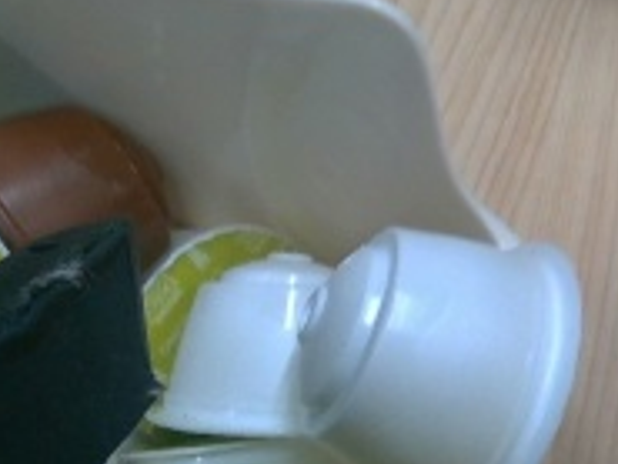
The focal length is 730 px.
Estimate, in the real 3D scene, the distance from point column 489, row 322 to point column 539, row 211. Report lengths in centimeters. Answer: 10.8 cm
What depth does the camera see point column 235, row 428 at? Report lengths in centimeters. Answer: 13.3 cm
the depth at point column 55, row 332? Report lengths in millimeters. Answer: 75 mm
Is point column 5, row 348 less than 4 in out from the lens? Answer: Yep
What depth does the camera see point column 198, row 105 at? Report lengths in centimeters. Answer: 14.3 cm
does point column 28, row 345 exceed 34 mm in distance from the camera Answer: Yep
